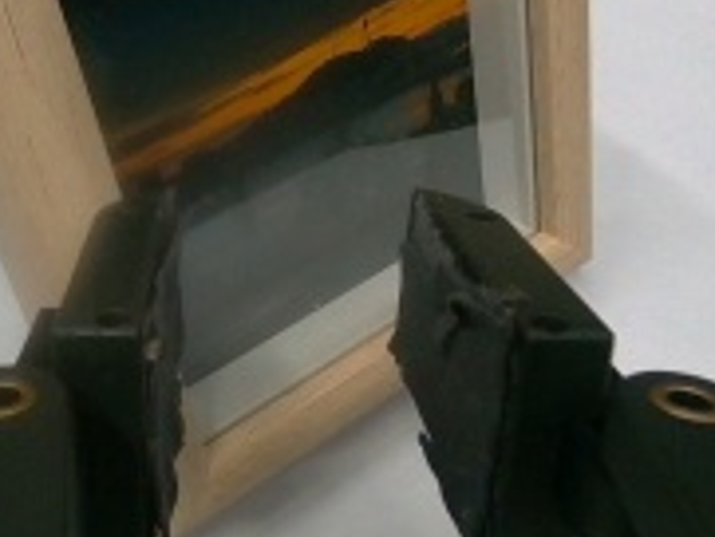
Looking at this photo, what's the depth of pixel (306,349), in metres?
around 0.168 metres
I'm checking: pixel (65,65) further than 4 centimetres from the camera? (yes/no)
yes
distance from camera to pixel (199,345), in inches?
around 6.1 inches
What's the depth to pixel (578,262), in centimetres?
around 19.9 centimetres
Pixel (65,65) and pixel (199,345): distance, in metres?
around 0.068 metres
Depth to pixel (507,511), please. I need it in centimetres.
around 8.0 centimetres
